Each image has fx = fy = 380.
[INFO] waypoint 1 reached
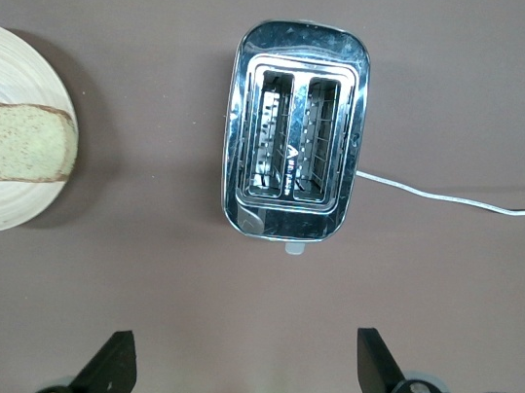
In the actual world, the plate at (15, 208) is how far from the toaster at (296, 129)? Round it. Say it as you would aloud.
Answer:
forty-six centimetres
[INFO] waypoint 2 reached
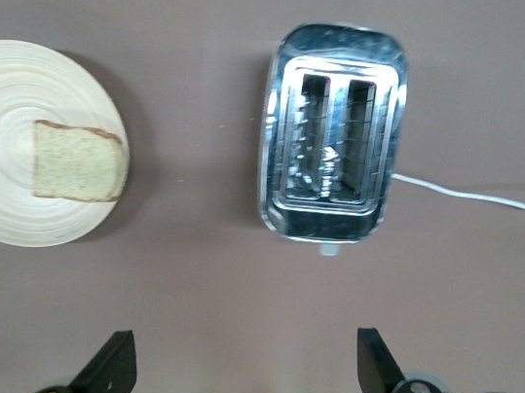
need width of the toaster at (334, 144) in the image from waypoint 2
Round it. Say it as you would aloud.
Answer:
sixteen centimetres
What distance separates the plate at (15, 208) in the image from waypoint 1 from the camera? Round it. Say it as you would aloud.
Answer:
fifty-eight centimetres
